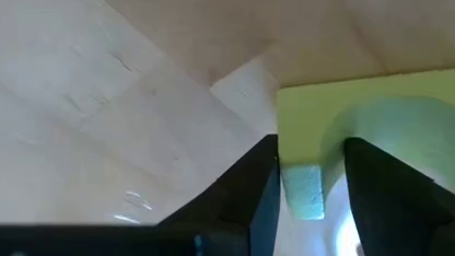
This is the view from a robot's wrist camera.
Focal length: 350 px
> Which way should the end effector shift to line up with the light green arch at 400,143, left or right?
right
